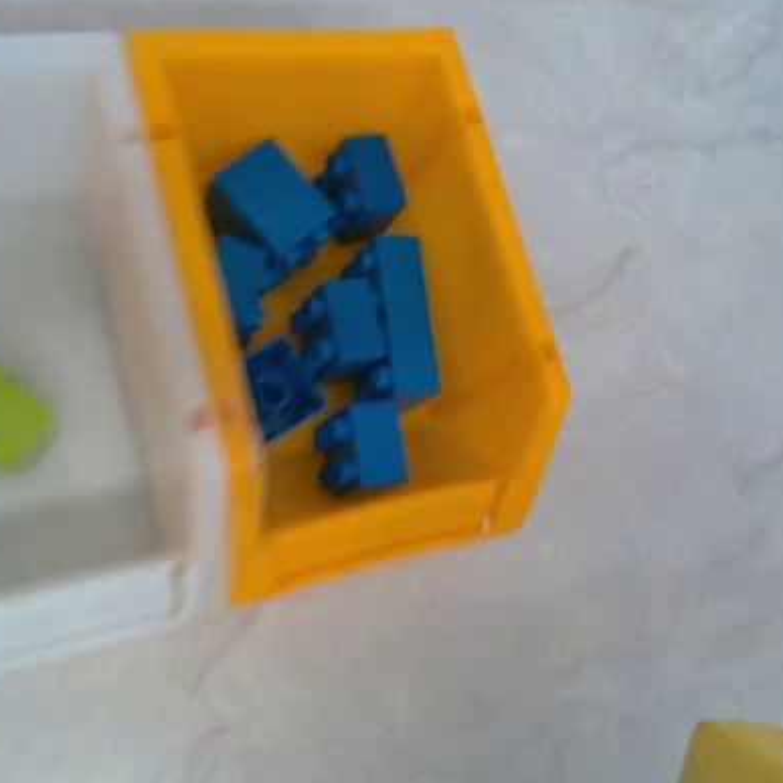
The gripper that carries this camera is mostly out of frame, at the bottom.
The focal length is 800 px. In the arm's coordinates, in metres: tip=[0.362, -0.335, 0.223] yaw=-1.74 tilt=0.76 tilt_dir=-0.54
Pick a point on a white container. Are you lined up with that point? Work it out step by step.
White container: pixel (156, 282)
Going straight down, the gripper lands at: (100, 699)
Error right in the picture ≈ 0.001 m
Error up in the picture ≈ 0.118 m
Picture right, in the arm's axes = (cos(yaw), sin(yaw)) = (cos(-1.74), sin(-1.74)) = (-0.168, -0.986)
Picture up, in the arm's axes = (-sin(yaw), cos(yaw)) = (0.986, -0.168)
Move = error right * picture right + error up * picture up = 0.001 * (-0.168, -0.986) + 0.118 * (0.986, -0.168) = (0.116, -0.021) m
New position = tip + move = (0.362, -0.335) + (0.116, -0.021) = (0.478, -0.356) m
Length of the move = sqrt(0.116^2 + (-0.021)^2) = 0.118 m
Lined up (within 0.02 m)? 0.118 >= 0.02, so no
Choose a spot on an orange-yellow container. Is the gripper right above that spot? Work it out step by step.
Orange-yellow container: pixel (508, 322)
Going straight down, the gripper lands at: (100, 699)
Error right in the picture ≈ 0.124 m
Error up in the picture ≈ 0.125 m
Picture right, in the arm's axes = (cos(yaw), sin(yaw)) = (cos(-1.74), sin(-1.74)) = (-0.168, -0.986)
Picture up, in the arm's axes = (-sin(yaw), cos(yaw)) = (0.986, -0.168)
Move = error right * picture right + error up * picture up = 0.124 * (-0.168, -0.986) + 0.125 * (0.986, -0.168) = (0.102, -0.143) m
New position = tip + move = (0.362, -0.335) + (0.102, -0.143) = (0.464, -0.478) m
Length of the move = sqrt(0.102^2 + (-0.143)^2) = 0.176 m
Lined up (within 0.02 m)? 0.176 >= 0.02, so no
